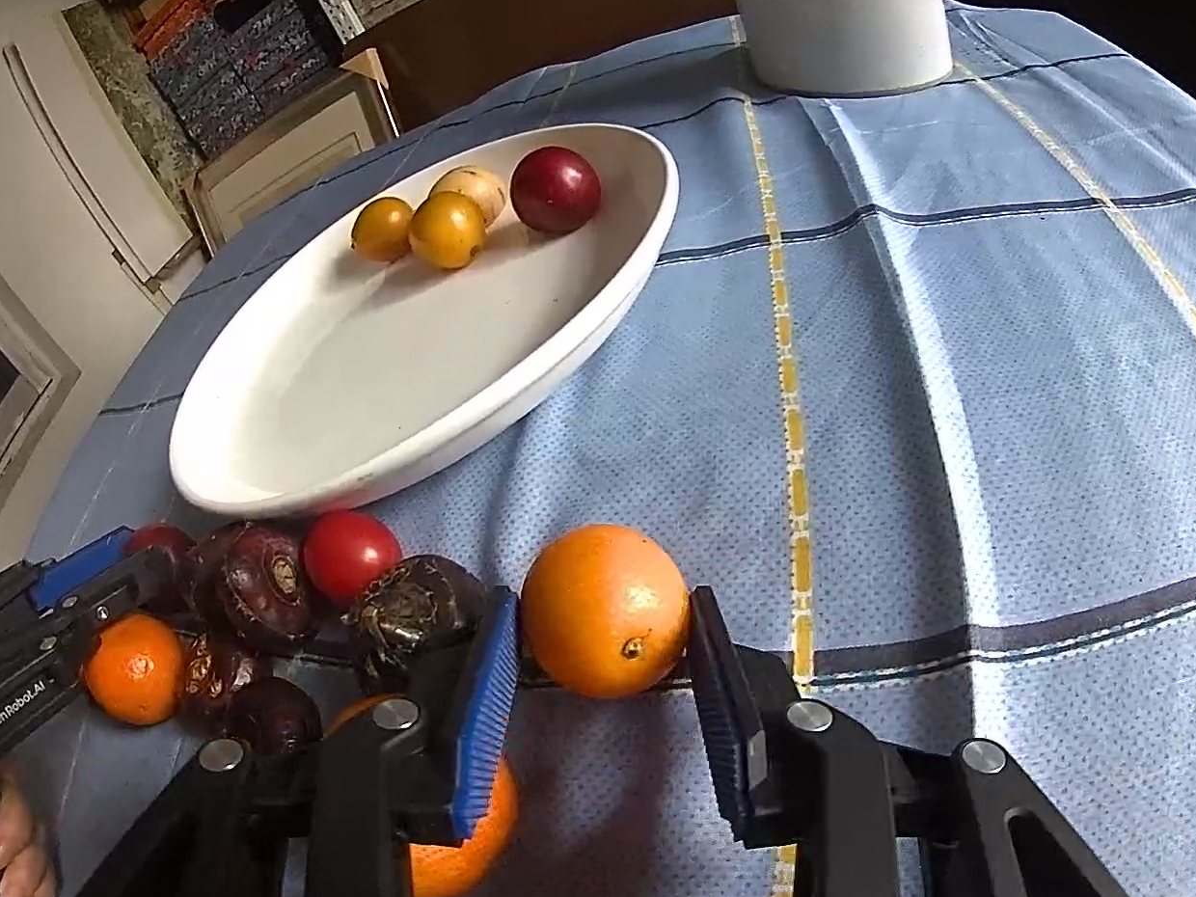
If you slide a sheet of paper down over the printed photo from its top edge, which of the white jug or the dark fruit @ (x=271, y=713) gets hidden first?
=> the white jug
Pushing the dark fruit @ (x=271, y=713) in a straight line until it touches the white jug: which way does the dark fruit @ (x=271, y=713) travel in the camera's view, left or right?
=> right
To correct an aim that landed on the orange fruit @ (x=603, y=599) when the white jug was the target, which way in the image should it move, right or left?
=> right
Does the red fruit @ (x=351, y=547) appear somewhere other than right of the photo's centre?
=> yes
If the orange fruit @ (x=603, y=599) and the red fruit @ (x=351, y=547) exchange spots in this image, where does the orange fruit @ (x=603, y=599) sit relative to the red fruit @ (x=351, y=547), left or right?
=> left
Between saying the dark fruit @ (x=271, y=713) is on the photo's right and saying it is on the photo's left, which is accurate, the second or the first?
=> the second
